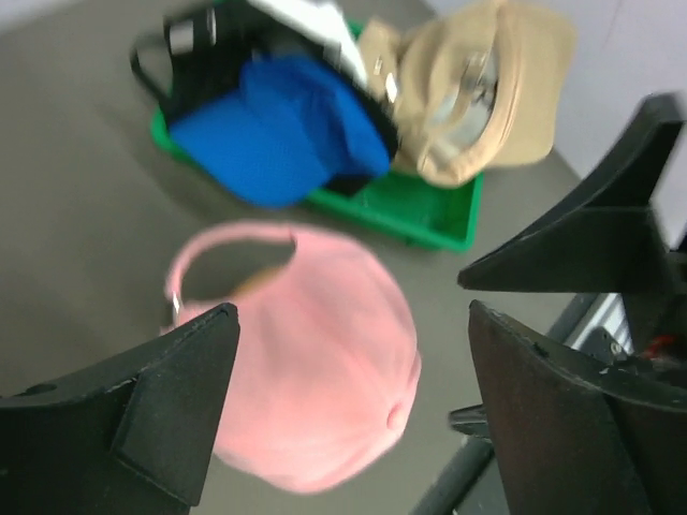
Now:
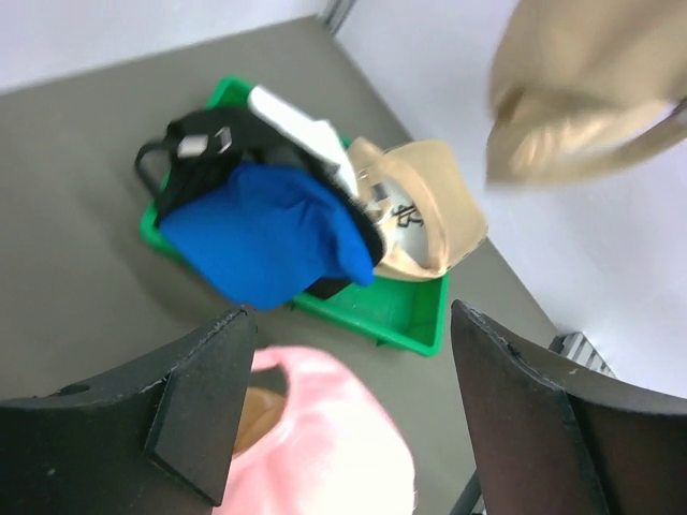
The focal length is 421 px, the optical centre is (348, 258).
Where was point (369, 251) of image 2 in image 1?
[384, 140]
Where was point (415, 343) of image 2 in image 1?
[447, 240]
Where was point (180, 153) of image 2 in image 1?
[173, 49]
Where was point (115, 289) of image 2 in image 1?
[142, 197]
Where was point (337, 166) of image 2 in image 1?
[337, 45]
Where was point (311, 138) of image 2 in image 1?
[312, 20]
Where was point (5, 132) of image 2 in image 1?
[27, 53]
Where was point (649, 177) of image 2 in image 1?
out of view
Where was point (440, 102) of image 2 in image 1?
out of view
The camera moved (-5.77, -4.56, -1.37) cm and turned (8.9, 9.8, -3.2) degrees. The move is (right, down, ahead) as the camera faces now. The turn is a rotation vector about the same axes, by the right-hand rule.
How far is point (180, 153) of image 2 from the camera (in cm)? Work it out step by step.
In image 1: (173, 49)
Lens distortion: small
With the camera's turn undone = (173, 49) rotated by (-8.9, -9.8, 3.2) degrees = (108, 100)
Parallax in x = 108 − 180 = -72 px
Pixels from centre = 108 − 348 = -240 px
Depth = (focal length × move right − pixels from centre × move ahead) ÷ parallax = (421 × (-5.77) − (-240) × (-1.37)) ÷ (-72) = (-2429.17 − 328.8) ÷ (-72) = -2757.97 ÷ (-72) = 38.3 cm
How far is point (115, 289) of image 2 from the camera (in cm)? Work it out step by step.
In image 1: (142, 197)
Lens distortion: small
With the camera's turn undone = (142, 197) rotated by (-8.9, -9.8, 3.2) degrees = (50, 245)
Parallax in x = 50 − 115 = -65 px
Pixels from centre = 50 − 348 = -298 px
Depth = (focal length × move right − pixels from centre × move ahead) ÷ parallax = (421 × (-5.77) − (-298) × (-1.37)) ÷ (-65) = (-2429.17 − 408.26) ÷ (-65) = -2837.43 ÷ (-65) = 43.7 cm
